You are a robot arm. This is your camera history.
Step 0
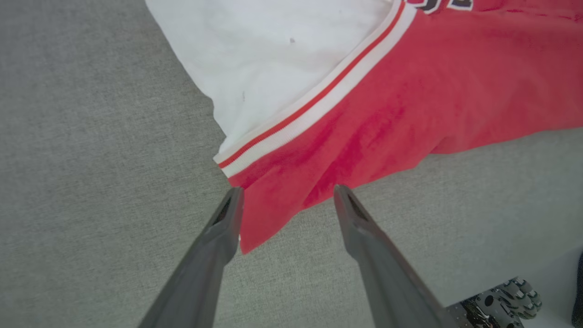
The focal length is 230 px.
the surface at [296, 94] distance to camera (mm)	133
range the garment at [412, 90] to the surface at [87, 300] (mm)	251
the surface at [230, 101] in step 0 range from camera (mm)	135
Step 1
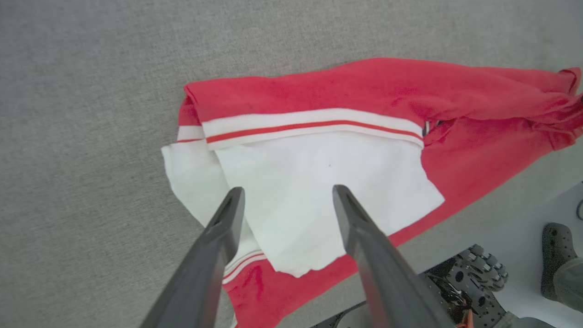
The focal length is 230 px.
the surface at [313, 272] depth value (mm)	180
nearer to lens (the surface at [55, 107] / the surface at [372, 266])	surface at [372, 266]
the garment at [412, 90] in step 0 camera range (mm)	144
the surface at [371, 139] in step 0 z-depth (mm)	141
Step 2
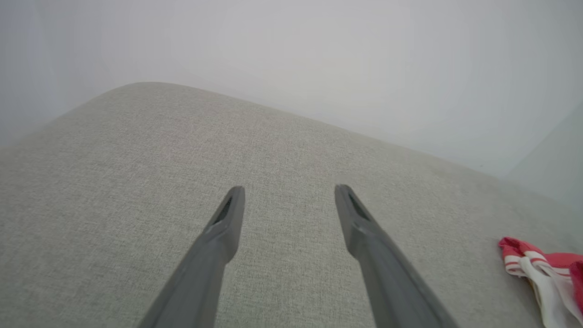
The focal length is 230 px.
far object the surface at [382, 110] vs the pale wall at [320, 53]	surface at [382, 110]
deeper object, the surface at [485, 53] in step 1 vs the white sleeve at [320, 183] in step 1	surface at [485, 53] in step 1
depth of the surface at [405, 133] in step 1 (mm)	183
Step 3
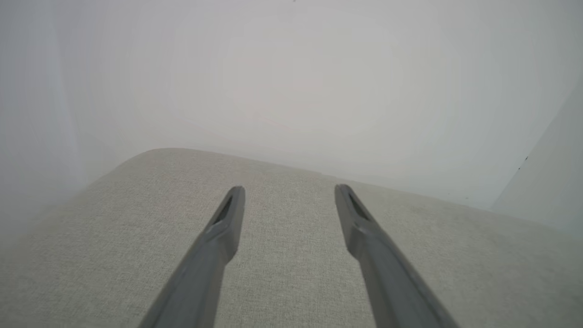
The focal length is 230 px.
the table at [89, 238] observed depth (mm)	254
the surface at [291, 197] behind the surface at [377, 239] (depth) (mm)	313
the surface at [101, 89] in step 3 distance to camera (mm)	569
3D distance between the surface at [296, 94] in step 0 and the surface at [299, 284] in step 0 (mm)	129
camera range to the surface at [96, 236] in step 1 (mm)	146
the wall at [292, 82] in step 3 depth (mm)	569
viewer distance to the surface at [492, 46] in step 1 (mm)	239
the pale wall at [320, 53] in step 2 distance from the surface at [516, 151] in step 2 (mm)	666
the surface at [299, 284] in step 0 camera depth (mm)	161
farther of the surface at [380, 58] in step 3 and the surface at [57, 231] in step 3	surface at [380, 58] in step 3
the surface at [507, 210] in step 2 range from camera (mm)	341
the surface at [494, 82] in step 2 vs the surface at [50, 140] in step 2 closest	surface at [50, 140] in step 2
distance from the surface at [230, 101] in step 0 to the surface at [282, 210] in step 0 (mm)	72
